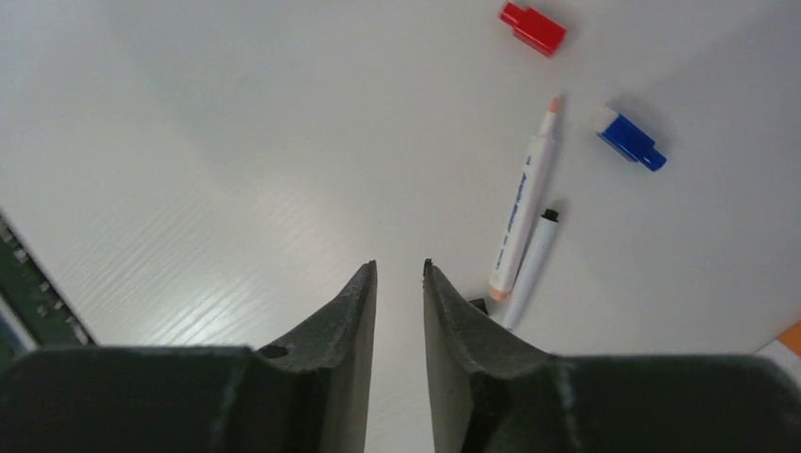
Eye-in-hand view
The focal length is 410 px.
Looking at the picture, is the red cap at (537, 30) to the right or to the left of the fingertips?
Right
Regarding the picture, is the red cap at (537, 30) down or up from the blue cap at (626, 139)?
Up
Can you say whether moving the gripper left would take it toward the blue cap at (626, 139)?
No
